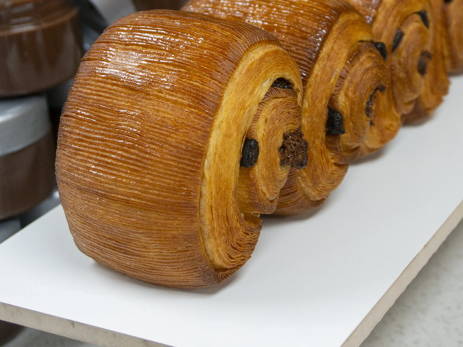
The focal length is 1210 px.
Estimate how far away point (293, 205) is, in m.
0.472
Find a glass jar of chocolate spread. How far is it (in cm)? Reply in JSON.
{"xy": [6, 30], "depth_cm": 54.0}
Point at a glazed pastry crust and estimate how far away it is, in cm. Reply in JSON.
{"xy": [173, 144], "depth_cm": 42.1}
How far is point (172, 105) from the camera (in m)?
0.423
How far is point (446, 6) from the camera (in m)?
0.563
